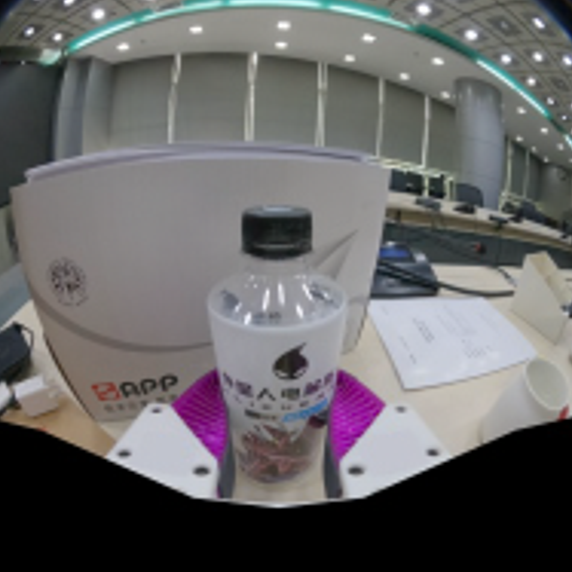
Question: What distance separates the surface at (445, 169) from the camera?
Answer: 5236 mm

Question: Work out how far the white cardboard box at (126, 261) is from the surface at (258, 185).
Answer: 97 mm

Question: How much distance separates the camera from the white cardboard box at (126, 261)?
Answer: 143 mm

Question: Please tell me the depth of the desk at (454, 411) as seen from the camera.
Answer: 223 mm

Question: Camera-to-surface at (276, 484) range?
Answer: 159 mm

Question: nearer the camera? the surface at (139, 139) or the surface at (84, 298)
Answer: The surface at (84, 298)

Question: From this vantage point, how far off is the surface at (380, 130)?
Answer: 4567 mm

